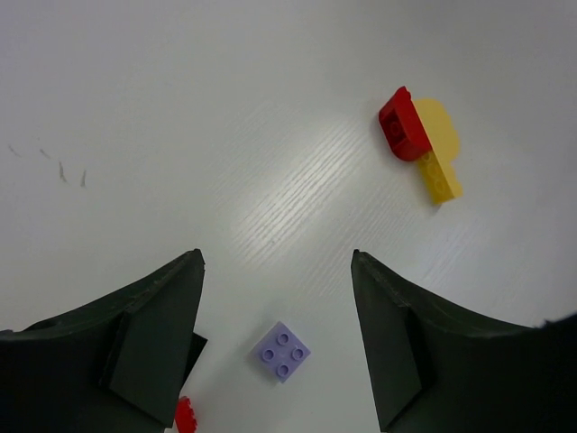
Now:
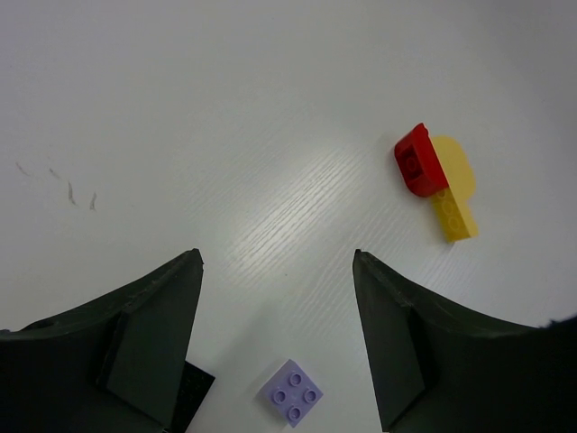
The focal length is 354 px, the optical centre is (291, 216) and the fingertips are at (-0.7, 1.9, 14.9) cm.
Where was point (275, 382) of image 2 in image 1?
[264, 342]
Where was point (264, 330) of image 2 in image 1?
[256, 297]
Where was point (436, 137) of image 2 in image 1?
[419, 101]
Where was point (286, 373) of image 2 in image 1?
[274, 334]
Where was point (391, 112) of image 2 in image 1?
[375, 77]
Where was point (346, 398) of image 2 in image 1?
[334, 356]
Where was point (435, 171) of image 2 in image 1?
[418, 135]
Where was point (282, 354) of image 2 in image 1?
[272, 317]
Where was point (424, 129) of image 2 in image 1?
[406, 92]
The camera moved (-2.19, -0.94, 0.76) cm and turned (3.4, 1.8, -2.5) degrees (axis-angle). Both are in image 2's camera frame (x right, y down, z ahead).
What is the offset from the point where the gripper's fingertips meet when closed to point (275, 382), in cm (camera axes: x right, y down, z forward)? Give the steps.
In image 1: (264, 342)
Lens distortion: small
Corrected for the turn = (264, 342) rotated by (-3.4, -1.8, 2.5) degrees = (246, 365)
Disparity in x = 246 - 275 = -29 px
Pixels from centre = 246 - 291 = -45 px
Depth = (focal length * move right - pixels from centre * move ahead) / disparity = (354 * (-2.19) - (-45) * 0.76) / (-29) = (-775.26 - (-34.2)) / (-29) = -741.06 / (-29) = 25.6 cm
Right of the camera = (x - centre x) * depth / focal length = (275 - 291) * 25.6 / 354 = -1.2 cm
Down from the camera = (y - centre y) * depth / focal length = (382 - 216) * 25.6 / 354 = 12.0 cm
Offset = (right, down, depth) - fingertips = (-1.2, 12.0, 25.6) - (-0.7, 1.9, 14.9) = (-0.5, 10.1, 10.7) cm
Would the fingertips close on that exact spot? no
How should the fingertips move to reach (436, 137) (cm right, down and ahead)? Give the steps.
In image 1: (419, 101)
Lens distortion: small
Corrected for the turn = (419, 101) rotated by (-3.4, -1.8, 2.5) degrees = (409, 130)
Disparity in x = 409 - 436 = -27 px
Pixels from centre = 409 - 291 = 118 px
Depth = (focal length * move right - pixels from centre * move ahead) / disparity = (354 * (-2.19) - 118 * 0.76) / (-27) = (-775.26 - 89.68) / (-27) = -864.94 / (-27) = 32.0 cm
Right of the camera = (x - centre x) * depth / focal length = (436 - 291) * 32.0 / 354 = 13.1 cm
Down from the camera = (y - centre y) * depth / focal length = (137 - 216) * 32.0 / 354 = -7.1 cm
Offset = (right, down, depth) - fingertips = (13.1, -7.1, 32.0) - (-0.7, 1.9, 14.9) = (13.8, -9.0, 17.1) cm
Would the fingertips close on that exact spot? no
